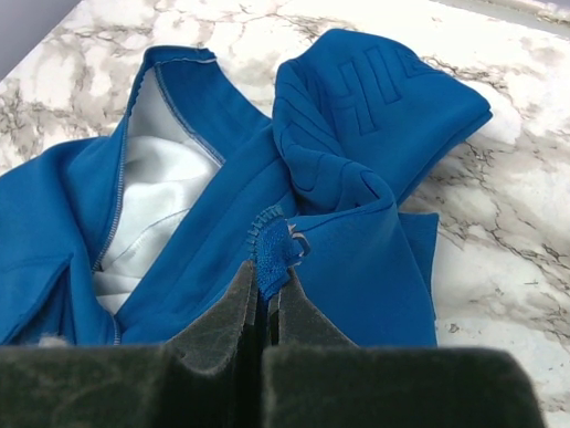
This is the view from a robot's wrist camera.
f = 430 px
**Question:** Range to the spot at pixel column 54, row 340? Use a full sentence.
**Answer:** The depth of the spot at pixel column 54, row 340 is 0.310m.

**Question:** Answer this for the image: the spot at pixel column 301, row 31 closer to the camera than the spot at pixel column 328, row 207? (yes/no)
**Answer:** No

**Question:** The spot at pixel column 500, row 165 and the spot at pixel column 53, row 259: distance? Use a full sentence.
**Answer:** The estimated distance from the spot at pixel column 53, row 259 to the spot at pixel column 500, row 165 is 0.364m.

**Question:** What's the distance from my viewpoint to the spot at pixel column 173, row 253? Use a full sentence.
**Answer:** The estimated depth of the spot at pixel column 173, row 253 from the camera is 0.320m.

